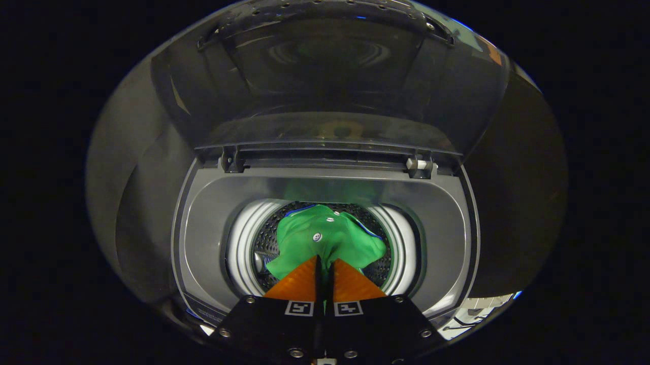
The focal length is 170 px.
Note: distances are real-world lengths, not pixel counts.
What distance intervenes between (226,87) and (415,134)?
0.185 meters

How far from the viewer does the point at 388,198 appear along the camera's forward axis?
0.208 m

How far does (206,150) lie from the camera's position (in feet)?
0.556

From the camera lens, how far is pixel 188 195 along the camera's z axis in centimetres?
16.7

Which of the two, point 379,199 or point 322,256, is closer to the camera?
point 322,256

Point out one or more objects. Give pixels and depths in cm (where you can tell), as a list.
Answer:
- green garment (325,238)
- dark translucent lid (330,75): 9.5 cm

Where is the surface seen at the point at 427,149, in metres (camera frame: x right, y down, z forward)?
(0.110, -0.051, 0.157)

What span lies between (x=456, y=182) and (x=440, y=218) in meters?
0.059

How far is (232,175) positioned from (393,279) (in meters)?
0.258

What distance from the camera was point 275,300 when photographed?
0.066 meters

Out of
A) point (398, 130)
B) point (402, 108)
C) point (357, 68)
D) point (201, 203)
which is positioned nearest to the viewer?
point (357, 68)

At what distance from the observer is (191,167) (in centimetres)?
17.5

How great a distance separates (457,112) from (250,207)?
0.300 meters

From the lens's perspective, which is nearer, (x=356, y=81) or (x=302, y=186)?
(x=356, y=81)

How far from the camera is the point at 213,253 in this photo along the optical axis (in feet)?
0.567

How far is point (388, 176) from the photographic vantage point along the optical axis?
0.180m

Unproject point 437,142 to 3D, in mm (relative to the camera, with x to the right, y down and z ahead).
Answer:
(120, -59, 147)

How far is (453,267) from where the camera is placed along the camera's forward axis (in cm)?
12.9
